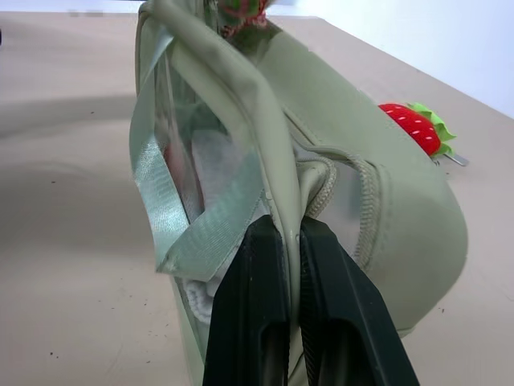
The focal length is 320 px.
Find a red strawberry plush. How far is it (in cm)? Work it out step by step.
Pixel: (418, 126)
Endpoints: (394, 103), (439, 147)
Size in pixels = sqrt((439 - 394)^2 + (147 - 103)^2) = 63 px
Actual size: about 7.6 cm
Distance from the camera = focal length * actual size / size in pixels = 320 * 7.6 / 63 = 38.6 cm
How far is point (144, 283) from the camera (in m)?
0.22
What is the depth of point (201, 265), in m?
0.13
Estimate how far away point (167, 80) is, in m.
0.19
